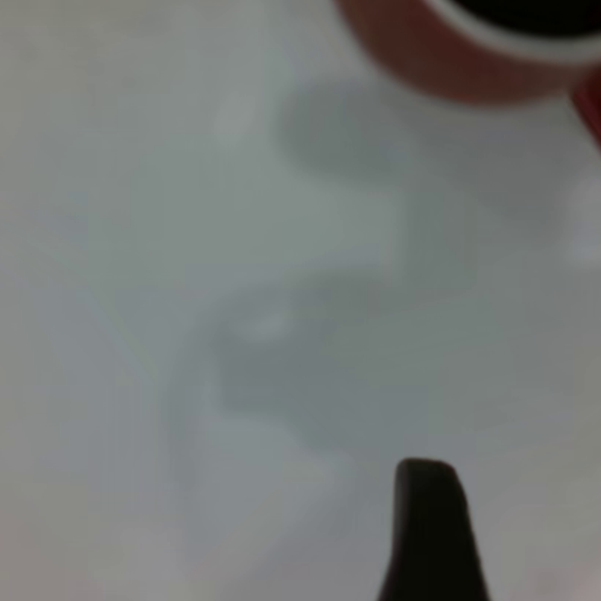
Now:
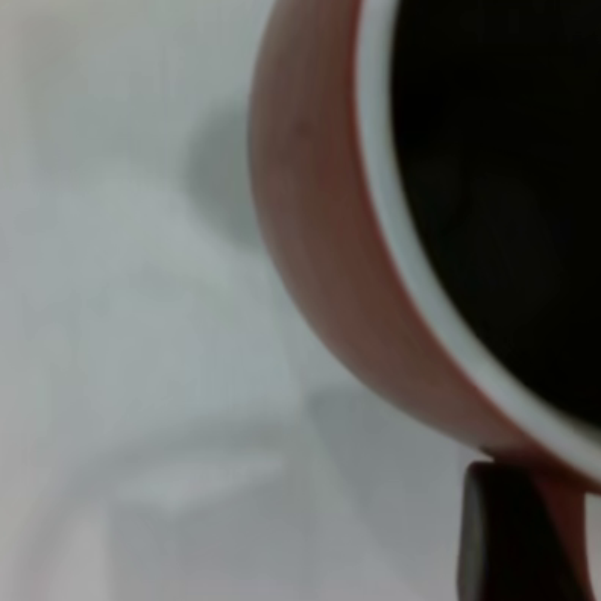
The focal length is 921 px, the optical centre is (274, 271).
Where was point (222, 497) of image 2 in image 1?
out of view
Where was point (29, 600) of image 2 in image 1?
out of view
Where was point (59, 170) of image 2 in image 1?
out of view
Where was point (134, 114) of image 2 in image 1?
out of view
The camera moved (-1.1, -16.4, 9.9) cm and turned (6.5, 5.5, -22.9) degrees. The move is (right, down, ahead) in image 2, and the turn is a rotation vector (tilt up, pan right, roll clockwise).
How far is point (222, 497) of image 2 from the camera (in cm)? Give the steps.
Match in image 1: out of view, so can't triangulate
Depth ≈ 19.4 cm
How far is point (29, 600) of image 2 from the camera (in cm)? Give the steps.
Match in image 1: out of view, so can't triangulate
Depth ≈ 19.1 cm
